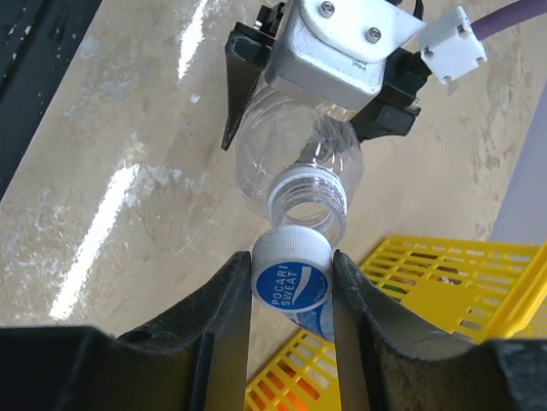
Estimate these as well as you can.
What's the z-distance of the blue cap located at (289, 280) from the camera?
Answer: 13.6 cm
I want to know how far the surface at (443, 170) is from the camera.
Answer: 62.6 cm
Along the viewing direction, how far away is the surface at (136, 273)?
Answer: 40.4 cm
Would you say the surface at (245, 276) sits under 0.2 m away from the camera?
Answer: yes
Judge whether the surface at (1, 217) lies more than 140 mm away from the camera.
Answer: yes
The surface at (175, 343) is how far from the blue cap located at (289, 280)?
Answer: 6.8 cm
